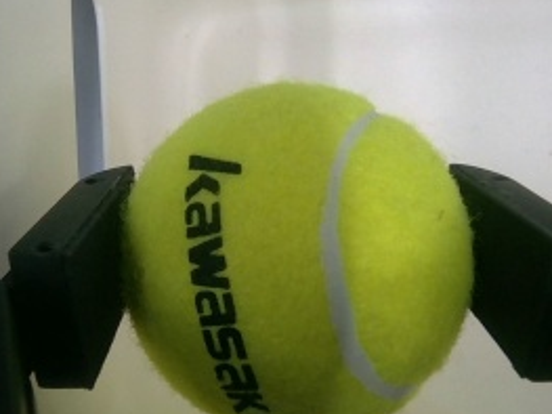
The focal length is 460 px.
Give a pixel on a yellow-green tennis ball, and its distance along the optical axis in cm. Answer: [296, 259], 7.0 centimeters
